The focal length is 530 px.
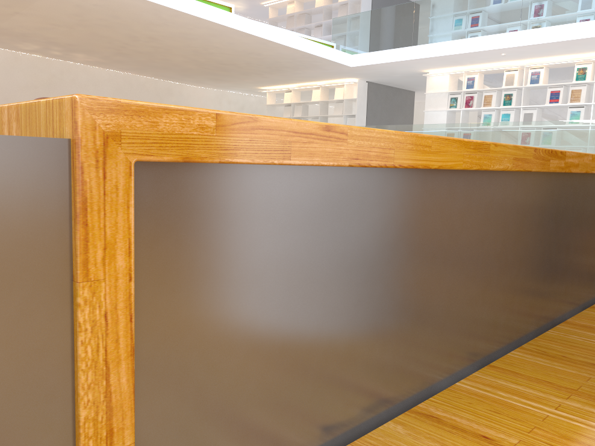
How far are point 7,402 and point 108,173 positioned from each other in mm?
186

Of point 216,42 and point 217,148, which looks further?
point 216,42

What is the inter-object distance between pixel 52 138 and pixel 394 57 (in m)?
9.44

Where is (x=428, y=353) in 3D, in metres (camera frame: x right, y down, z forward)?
(0.21, 0.21, 0.85)

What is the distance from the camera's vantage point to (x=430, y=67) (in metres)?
9.63

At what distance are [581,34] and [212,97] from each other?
8871 mm

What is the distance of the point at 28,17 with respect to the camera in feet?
27.0

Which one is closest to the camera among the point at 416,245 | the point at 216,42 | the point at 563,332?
the point at 416,245

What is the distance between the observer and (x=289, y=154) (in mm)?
568

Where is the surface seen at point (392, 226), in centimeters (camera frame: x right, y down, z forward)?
(13, 0, 74)

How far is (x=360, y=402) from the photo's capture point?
0.73 meters

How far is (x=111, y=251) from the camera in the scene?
0.43m

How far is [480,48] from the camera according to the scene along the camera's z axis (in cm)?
816

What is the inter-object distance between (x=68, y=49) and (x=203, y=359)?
1096cm

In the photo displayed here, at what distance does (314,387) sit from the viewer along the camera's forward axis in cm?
65

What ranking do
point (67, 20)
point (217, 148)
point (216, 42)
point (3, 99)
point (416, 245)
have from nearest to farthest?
point (217, 148) < point (416, 245) < point (67, 20) < point (216, 42) < point (3, 99)

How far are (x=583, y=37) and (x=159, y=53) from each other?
7179 mm

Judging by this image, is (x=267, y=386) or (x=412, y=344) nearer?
(x=267, y=386)

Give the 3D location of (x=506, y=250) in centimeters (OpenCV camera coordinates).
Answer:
(40, 5, 103)

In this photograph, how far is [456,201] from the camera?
865 mm

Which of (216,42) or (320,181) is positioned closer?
(320,181)

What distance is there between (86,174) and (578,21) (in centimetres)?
842

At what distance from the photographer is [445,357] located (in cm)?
90
